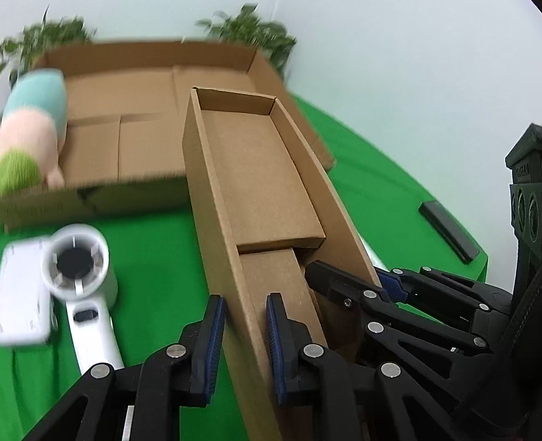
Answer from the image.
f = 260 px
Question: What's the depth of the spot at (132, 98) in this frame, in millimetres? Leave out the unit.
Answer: 369

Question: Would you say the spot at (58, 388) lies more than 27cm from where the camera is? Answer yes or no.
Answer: No.

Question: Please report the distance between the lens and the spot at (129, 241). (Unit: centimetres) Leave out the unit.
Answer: 24.4

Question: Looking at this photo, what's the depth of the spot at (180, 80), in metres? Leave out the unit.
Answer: 0.437

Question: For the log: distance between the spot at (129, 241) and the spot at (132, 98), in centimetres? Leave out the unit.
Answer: 28.7

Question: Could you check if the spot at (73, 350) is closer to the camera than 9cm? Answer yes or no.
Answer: No.

